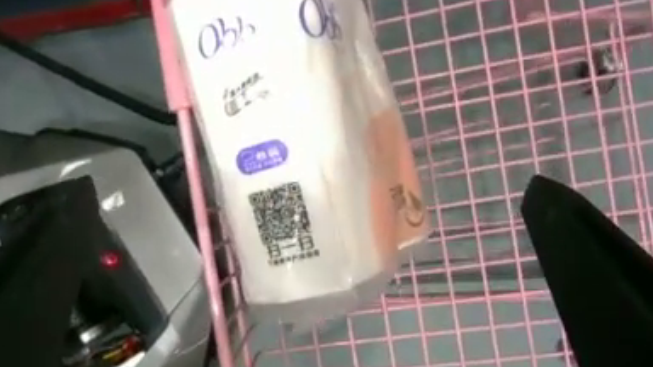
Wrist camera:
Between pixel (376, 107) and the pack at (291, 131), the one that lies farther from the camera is pixel (376, 107).
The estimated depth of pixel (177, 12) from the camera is 0.258 meters.
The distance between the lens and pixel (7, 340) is 0.078 meters.
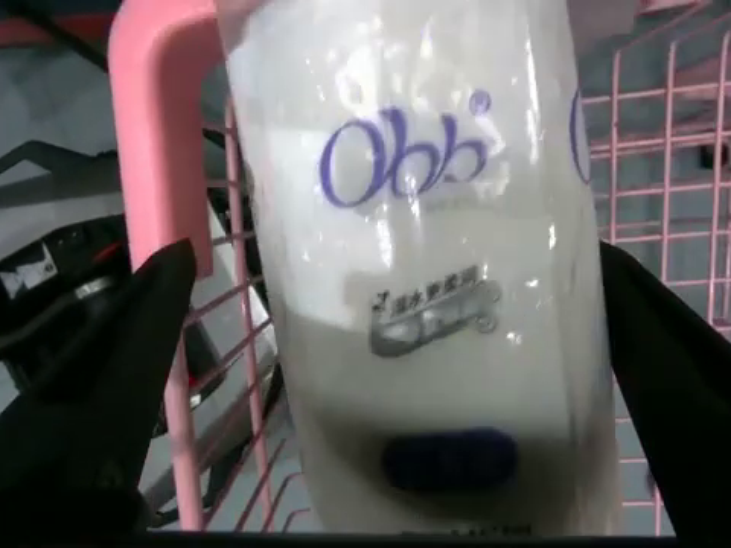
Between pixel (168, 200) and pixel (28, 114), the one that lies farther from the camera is pixel (28, 114).
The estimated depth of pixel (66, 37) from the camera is 0.708 meters.
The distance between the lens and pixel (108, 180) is 0.628 meters.
